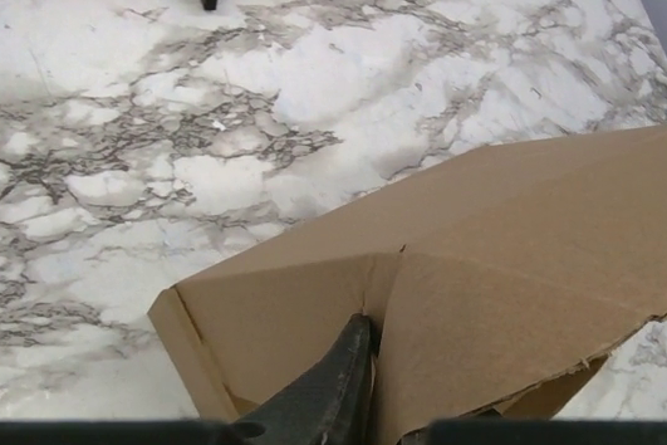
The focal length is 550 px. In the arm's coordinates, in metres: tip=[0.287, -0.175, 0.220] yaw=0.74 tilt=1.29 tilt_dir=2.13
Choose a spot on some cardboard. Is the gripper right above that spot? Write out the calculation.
Cardboard: at (542, 244)
Where the gripper would land: (389, 326)
Error right in the image ≈ 0.007 m
Error up in the image ≈ 0.007 m
Image right, in the arm's axes = (cos(yaw), sin(yaw)) = (cos(0.74), sin(0.74)) = (0.738, 0.674)
Image up, in the arm's axes = (-sin(yaw), cos(yaw)) = (-0.674, 0.738)
Move = error right × image right + error up × image up = 0.007 × (0.738, 0.674) + 0.007 × (-0.674, 0.738) = (0.000, 0.010) m
Goal = tip + move = (0.287, -0.175) + (0.000, 0.010) = (0.287, -0.165) m
Length of the move = √(0.000² + 0.010²) = 0.010 m
Lined up (within 0.02 m)? 0.010 < 0.02, so yes
